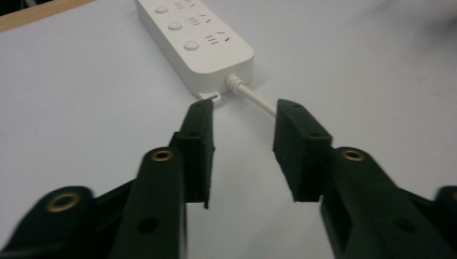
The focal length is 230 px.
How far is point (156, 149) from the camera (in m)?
0.080
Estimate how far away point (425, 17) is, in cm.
33.5
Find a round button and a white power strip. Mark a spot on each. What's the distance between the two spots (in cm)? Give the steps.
Round button: pixel (191, 45), depth ≈ 23.1 cm
White power strip: pixel (208, 53), depth ≈ 22.8 cm
Difference in the image plane ≈ 1.9 cm
Depth difference = 23.1 − 22.8 = 0.3 cm
Distance = √(difference in the image plane² + depth difference²) = √(1.9² + 0.3²) = 1.9 cm
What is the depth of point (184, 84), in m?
0.246
